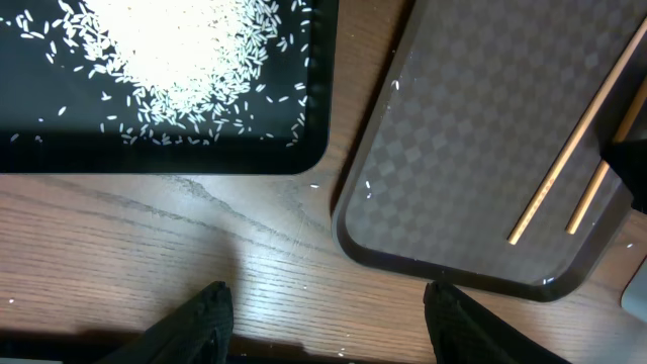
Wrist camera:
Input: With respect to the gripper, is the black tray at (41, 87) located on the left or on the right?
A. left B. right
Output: A
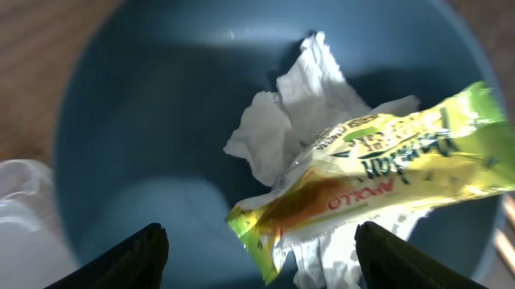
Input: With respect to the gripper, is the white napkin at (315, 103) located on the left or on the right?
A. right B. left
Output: A
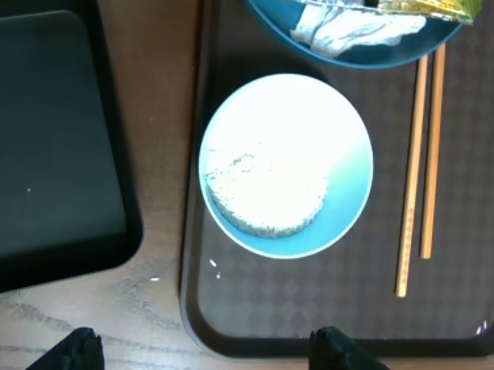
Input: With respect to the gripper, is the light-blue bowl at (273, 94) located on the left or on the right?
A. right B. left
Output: A
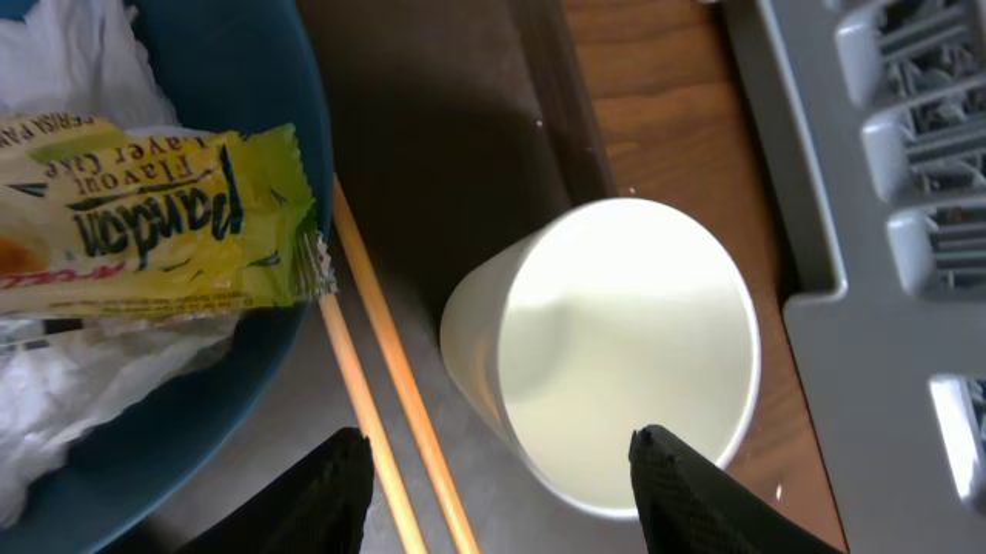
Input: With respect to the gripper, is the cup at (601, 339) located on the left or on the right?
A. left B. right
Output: B
